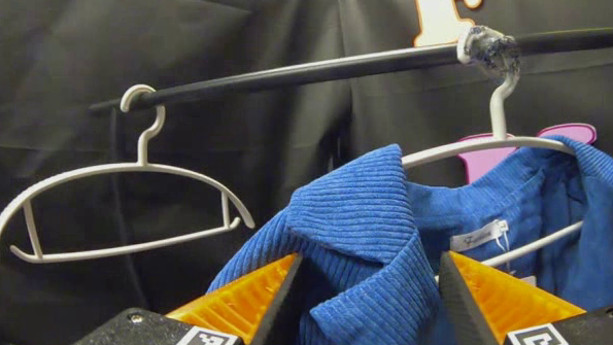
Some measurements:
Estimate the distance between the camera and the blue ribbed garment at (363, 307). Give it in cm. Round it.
11cm
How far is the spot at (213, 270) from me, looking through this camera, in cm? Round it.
68cm
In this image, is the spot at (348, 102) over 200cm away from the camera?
No
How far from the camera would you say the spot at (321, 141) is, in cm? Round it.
84cm
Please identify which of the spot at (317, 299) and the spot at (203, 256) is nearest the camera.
The spot at (317, 299)
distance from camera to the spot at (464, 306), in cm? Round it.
9cm
